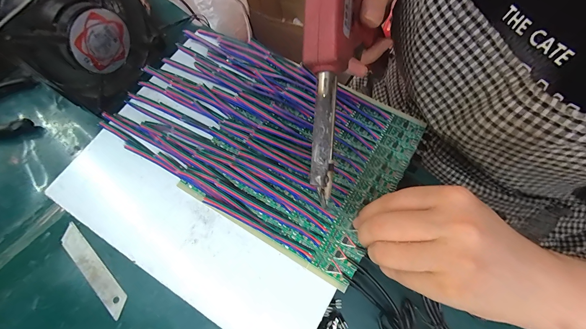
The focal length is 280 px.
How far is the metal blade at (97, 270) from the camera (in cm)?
25.2
